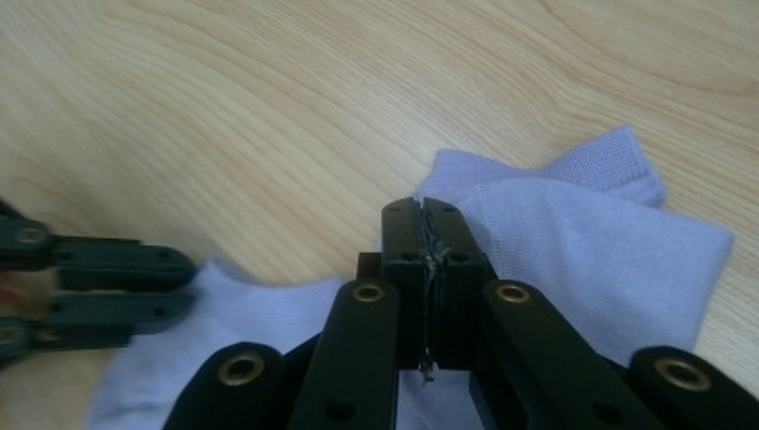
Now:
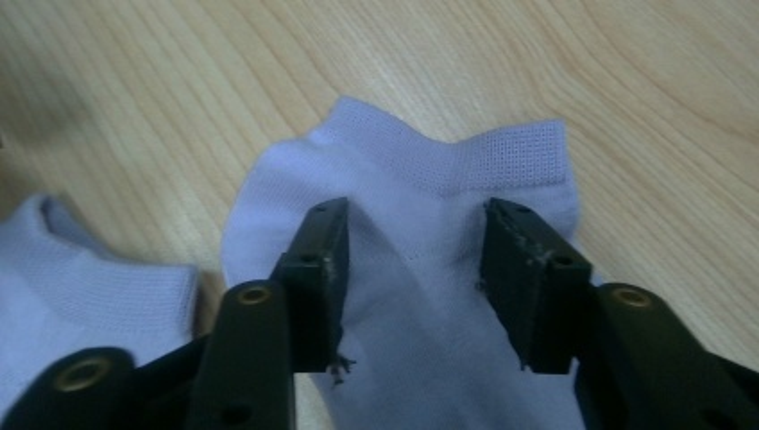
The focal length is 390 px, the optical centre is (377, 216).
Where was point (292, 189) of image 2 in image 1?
hidden
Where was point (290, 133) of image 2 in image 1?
[371, 185]
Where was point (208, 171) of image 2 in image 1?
[315, 229]
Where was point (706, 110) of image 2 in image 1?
[700, 82]
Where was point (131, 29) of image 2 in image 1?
[229, 140]
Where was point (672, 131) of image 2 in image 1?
[677, 105]
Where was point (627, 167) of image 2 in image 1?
[649, 143]
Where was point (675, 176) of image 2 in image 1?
[692, 139]
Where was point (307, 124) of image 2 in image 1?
[381, 175]
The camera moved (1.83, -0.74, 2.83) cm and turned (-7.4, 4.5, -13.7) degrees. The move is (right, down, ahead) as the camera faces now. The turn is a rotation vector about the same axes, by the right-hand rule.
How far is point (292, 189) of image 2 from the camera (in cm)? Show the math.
Match in image 1: hidden, so can't triangulate
Depth by eye ≈ 9.8 cm
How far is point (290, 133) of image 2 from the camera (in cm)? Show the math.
Match in image 1: (371, 185)
Lens distortion: small
Corrected for the turn = (371, 185) rotated by (7.4, -4.5, 13.7) degrees = (354, 129)
Disparity in x = 354 - 290 = 64 px
Pixels from centre = 354 - 377 = -23 px
Depth = (focal length · move right - pixels from centre · move ahead) / disparity = (390 · 1.83 - (-23) · 2.83) / 64 = (713.7 - (-65.09)) / 64 = 778.79 / 64 = 12.2 cm
